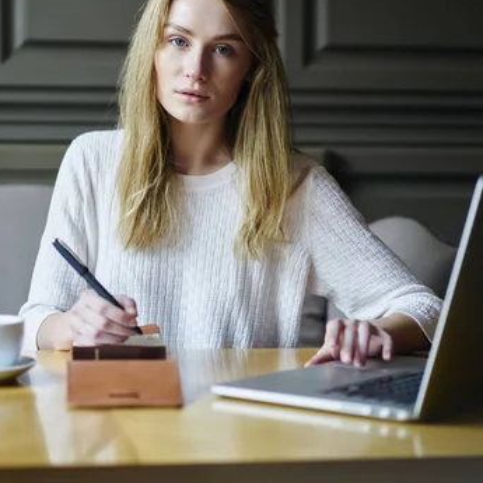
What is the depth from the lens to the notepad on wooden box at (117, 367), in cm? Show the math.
Opposite edges: (67, 367), (178, 367)
Physical span across the view ≈ 9.9 cm
Apparent span = 178 - 67 = 111 px
Focal length ≈ 1910 px
Depth = focal length · physical span / apparent span = 1910 · 9.9 / 111 = 170.4 cm
